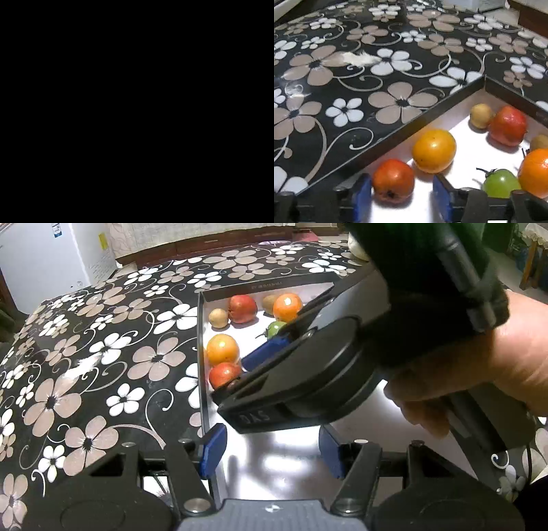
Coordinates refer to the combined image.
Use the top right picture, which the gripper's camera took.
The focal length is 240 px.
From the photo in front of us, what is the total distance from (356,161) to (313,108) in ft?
0.418

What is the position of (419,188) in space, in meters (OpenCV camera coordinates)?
(0.007, 0.059, 0.178)

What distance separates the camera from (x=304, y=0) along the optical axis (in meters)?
0.899

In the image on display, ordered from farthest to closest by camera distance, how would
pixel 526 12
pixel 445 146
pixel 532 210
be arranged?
pixel 526 12
pixel 445 146
pixel 532 210

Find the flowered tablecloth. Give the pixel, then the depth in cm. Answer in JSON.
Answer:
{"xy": [333, 74], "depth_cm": 29.9}

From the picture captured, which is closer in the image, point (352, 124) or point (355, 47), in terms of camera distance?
point (352, 124)

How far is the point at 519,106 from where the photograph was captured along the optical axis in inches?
8.05

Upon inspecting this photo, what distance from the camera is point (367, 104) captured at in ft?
0.838

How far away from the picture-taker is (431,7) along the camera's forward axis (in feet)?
1.612

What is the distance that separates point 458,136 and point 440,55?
6.06 inches

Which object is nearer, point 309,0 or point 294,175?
point 294,175

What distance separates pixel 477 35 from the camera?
38.9cm

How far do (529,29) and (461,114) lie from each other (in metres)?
1.692

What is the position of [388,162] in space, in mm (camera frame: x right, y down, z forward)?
(-15, 36, 164)

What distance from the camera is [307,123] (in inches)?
9.21

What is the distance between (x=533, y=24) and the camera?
4.946 ft

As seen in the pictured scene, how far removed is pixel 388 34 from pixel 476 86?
0.219m

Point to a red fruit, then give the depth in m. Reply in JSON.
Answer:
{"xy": [393, 180], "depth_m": 0.153}

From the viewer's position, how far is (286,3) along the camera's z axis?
0.815 metres
